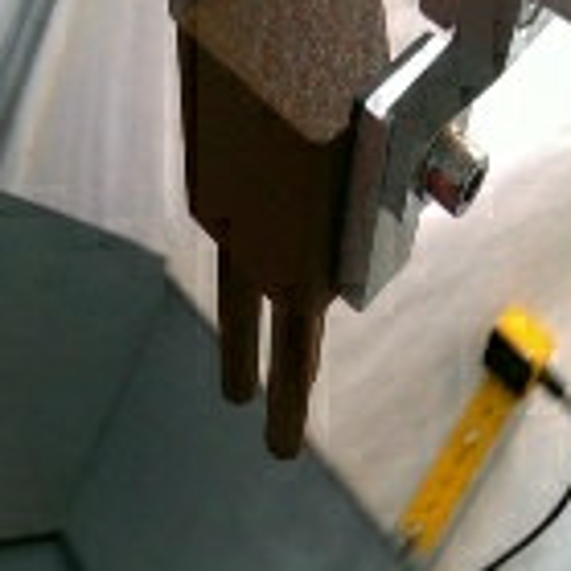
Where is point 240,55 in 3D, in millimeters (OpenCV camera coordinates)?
(-9, -33, 124)

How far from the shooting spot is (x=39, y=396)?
20.26 inches

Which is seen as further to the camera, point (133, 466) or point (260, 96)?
point (133, 466)

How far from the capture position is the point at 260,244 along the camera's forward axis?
0.135 metres

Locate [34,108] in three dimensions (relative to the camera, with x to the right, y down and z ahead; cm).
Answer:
(-37.2, -19.7, 94.3)

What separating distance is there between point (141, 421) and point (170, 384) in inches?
1.54

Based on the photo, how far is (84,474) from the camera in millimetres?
546

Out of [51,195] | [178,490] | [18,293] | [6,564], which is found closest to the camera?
[6,564]

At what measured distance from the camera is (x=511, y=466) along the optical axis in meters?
0.585

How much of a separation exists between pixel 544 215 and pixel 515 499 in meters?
0.194

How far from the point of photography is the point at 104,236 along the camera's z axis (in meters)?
0.596

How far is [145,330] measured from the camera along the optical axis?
0.632 m

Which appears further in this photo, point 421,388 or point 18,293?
point 421,388

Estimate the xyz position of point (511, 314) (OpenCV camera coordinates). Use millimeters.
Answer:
(181, 18, 527)

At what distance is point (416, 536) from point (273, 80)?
50.4 centimetres

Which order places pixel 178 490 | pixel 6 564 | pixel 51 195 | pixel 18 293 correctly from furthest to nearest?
pixel 51 195 > pixel 178 490 > pixel 18 293 > pixel 6 564

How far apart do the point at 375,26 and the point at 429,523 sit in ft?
1.615

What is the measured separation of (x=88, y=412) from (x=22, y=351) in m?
0.078

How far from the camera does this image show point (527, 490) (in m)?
0.575

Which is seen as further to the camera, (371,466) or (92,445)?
(371,466)

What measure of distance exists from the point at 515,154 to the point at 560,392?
7.41 inches

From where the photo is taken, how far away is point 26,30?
930mm

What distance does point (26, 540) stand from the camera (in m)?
0.498
